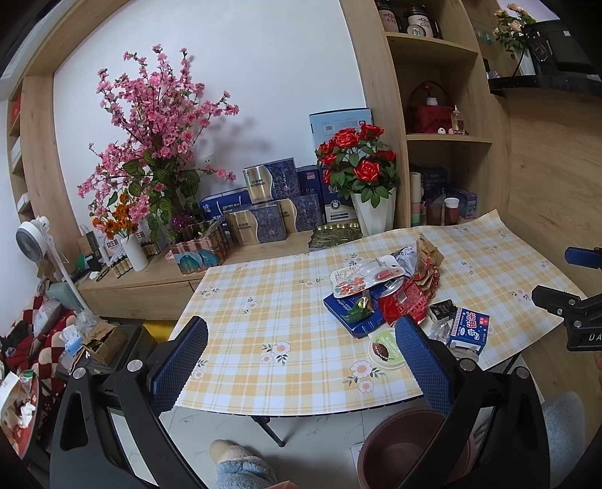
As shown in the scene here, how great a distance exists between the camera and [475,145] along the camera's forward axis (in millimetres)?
698

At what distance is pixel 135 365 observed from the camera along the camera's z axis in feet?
0.202

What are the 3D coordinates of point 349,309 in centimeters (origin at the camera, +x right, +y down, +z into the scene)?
(10.3, 12.2, 46.3)

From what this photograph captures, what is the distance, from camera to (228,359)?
44.6cm

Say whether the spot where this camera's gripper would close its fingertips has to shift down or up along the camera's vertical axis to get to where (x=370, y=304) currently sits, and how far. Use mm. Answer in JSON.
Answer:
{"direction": "down", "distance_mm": 71}

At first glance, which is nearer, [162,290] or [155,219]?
[162,290]

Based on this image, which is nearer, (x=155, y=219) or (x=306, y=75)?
(x=306, y=75)

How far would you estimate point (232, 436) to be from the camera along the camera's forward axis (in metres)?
0.647

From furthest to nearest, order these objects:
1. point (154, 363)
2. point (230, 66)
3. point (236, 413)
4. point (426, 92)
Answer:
point (230, 66)
point (426, 92)
point (236, 413)
point (154, 363)

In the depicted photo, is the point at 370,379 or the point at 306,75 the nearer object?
the point at 370,379

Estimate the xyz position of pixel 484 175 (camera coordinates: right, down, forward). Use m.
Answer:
(0.774, -0.311, 0.703)

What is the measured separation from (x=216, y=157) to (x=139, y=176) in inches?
15.55

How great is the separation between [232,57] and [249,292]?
1.063 meters

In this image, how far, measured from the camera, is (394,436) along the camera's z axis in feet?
1.384

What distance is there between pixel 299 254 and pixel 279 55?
91.8 cm

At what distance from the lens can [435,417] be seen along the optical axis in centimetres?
36.2

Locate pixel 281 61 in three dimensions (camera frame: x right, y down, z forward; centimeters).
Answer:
(-8.0, -86.5, 80.0)

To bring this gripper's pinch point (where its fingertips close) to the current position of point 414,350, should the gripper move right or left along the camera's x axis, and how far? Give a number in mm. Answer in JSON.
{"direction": "right", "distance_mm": 52}

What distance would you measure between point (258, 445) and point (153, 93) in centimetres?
144.5

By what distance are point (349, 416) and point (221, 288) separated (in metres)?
0.652

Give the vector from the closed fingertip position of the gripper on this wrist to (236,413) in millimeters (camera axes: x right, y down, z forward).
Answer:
(-112, 254, 196)

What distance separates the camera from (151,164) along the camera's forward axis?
869 mm

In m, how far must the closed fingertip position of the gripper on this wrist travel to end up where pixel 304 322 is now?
0.402

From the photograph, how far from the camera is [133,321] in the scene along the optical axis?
1.076 m

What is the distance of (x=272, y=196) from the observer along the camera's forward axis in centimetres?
95.1

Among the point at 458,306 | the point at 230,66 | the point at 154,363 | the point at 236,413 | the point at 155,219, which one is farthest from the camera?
the point at 155,219

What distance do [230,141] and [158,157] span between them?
35.5cm
